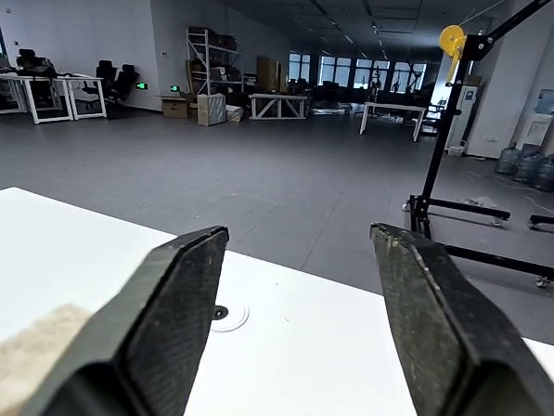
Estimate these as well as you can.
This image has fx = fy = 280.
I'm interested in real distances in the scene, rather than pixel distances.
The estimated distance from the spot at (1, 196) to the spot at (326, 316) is 0.810 m.
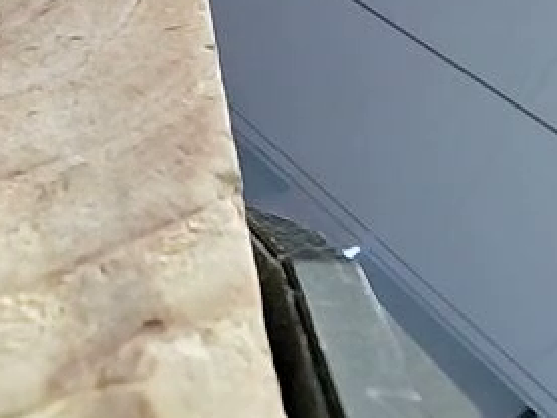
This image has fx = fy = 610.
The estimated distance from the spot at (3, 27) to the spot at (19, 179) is 0.028 m.
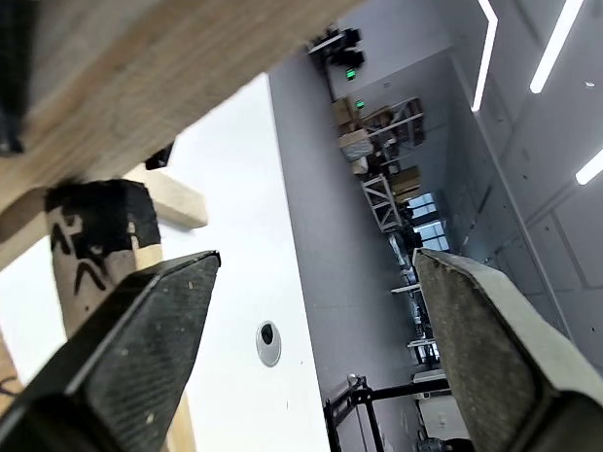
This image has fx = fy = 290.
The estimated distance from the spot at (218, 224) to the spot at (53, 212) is 0.276 m.
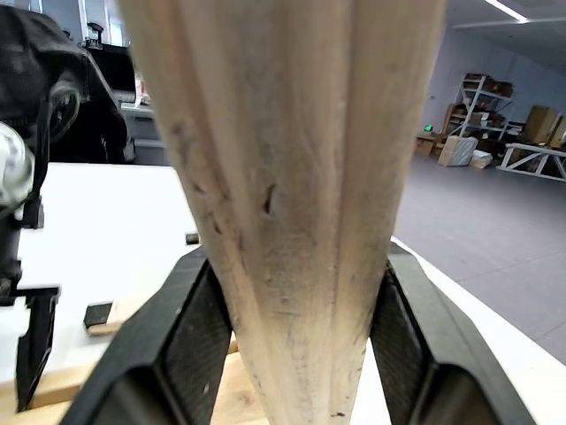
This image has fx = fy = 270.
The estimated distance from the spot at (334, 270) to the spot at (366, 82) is 0.038 m.
